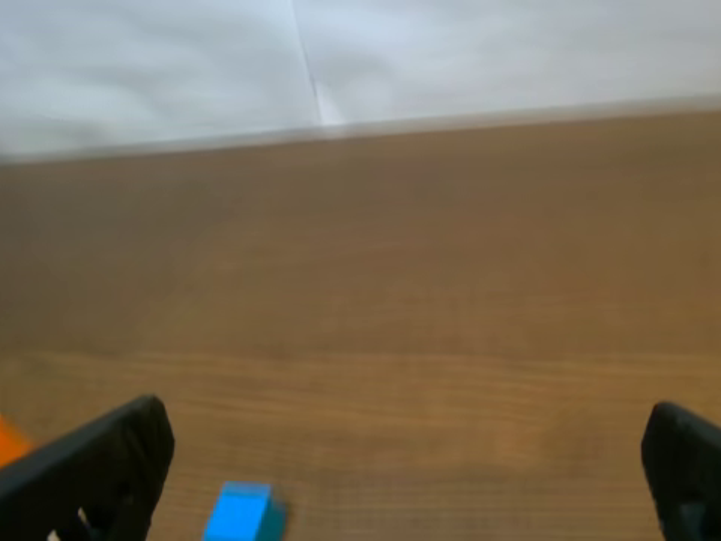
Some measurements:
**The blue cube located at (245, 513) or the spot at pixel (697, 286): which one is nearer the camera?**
the blue cube located at (245, 513)

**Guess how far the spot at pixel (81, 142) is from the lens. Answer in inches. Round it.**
30 inches

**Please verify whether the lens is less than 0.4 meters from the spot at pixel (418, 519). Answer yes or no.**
yes

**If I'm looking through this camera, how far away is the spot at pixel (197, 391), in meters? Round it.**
0.34 meters

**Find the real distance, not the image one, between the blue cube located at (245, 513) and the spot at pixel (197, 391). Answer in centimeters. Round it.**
12 centimeters

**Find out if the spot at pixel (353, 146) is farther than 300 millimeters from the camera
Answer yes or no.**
yes

